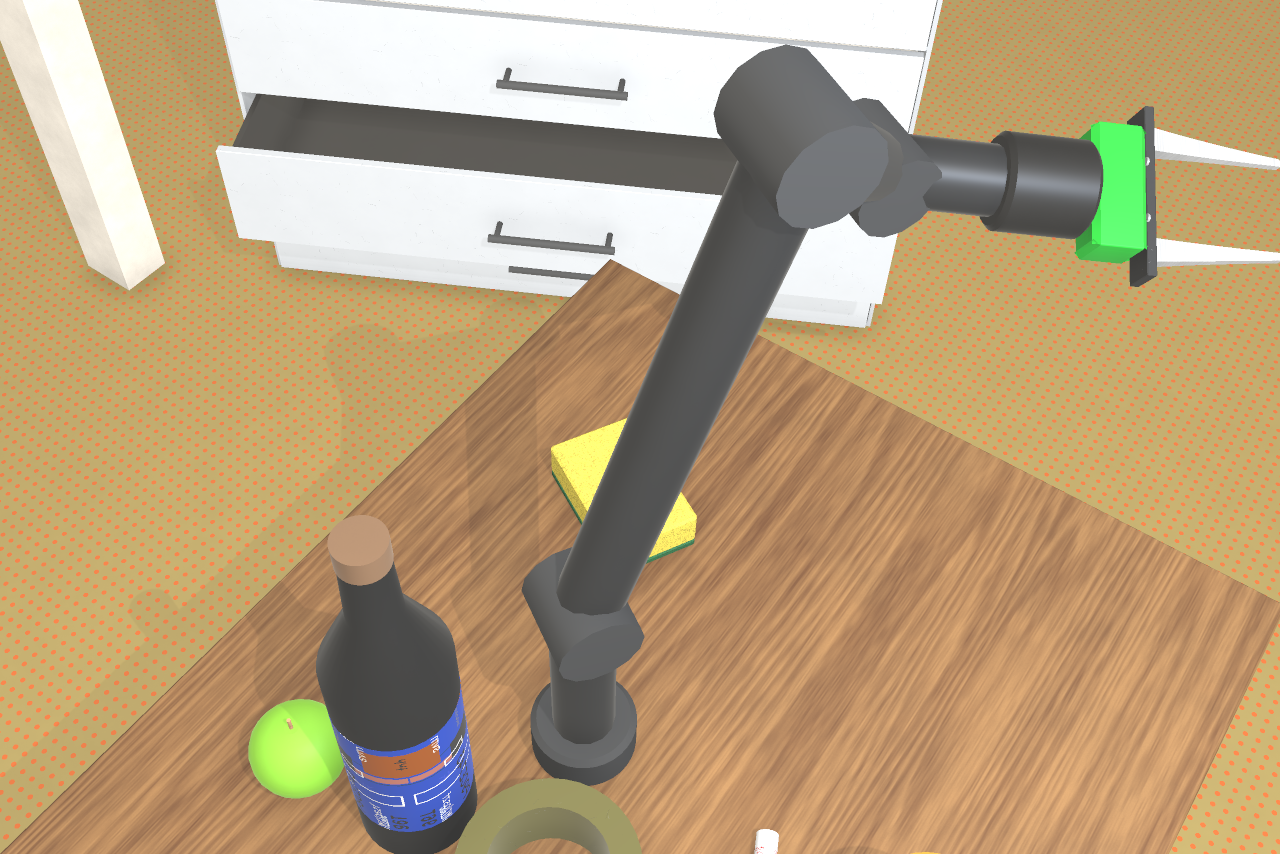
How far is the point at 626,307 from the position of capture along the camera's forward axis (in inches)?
47.29

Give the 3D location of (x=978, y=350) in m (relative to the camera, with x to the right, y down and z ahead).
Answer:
(0.501, -0.113, 2.086)

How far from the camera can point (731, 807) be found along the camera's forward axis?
36.28 inches

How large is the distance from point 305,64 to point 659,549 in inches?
42.76

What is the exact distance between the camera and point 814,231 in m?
1.814

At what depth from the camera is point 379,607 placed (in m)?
0.708

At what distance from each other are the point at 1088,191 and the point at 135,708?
1331 mm

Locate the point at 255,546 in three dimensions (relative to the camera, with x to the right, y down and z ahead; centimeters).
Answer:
(-50.1, 15.6, 183.8)

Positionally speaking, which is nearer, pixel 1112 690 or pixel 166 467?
pixel 1112 690

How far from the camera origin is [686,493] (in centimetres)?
108.0

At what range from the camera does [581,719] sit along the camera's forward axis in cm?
88.3

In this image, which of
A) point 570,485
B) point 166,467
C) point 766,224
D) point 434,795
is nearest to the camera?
point 766,224

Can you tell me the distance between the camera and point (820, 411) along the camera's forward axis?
3.721 feet

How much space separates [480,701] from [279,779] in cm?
14.7

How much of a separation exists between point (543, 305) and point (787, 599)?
1169mm

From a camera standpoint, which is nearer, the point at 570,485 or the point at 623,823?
the point at 623,823

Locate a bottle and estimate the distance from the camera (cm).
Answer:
[395, 700], 74.6 cm

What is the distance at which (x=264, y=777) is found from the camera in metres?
0.885
